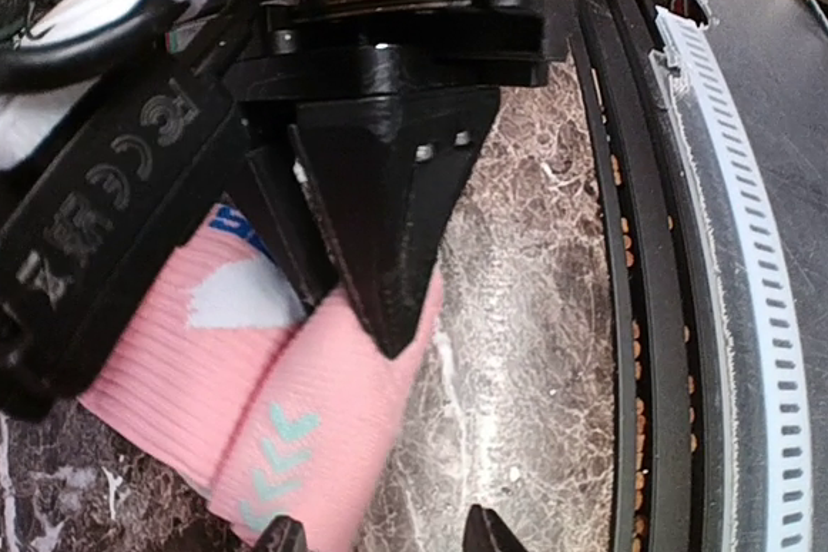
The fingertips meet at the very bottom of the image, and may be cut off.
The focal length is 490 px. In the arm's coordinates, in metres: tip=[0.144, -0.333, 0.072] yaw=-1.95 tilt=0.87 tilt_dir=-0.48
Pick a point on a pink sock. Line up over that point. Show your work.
Pink sock: pixel (277, 414)
Going straight down, the gripper lands at: (371, 521)
Offset right in the image ≈ -0.025 m
Offset up in the image ≈ 0.028 m
Image right, in the arm's axes = (cos(yaw), sin(yaw)) = (cos(-1.95), sin(-1.95)) = (-0.370, -0.929)
Image up, in the arm's axes = (-sin(yaw), cos(yaw)) = (0.929, -0.370)
Move = offset right × image right + offset up × image up = -0.025 × (-0.370, -0.929) + 0.028 × (0.929, -0.370) = (0.035, 0.013) m
New position = tip + move = (0.144, -0.333) + (0.035, 0.013) = (0.179, -0.320) m
Length of the move = √(0.035² + 0.013²) = 0.037 m
Lined up before the move (within 0.02 m)? 0.037 ≥ 0.02, so no
